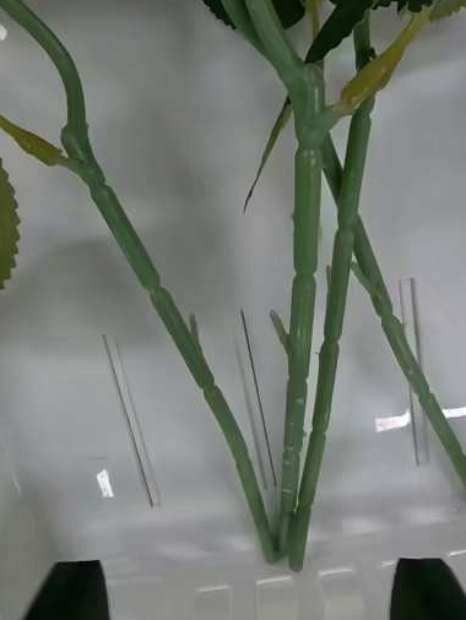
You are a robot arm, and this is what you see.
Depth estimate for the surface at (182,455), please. 0.189 meters
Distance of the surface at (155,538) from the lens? 0.199 meters
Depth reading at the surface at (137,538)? 0.199 meters
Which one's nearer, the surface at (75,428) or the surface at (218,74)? The surface at (218,74)
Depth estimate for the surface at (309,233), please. 0.160 meters
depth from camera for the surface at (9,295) 0.176 meters
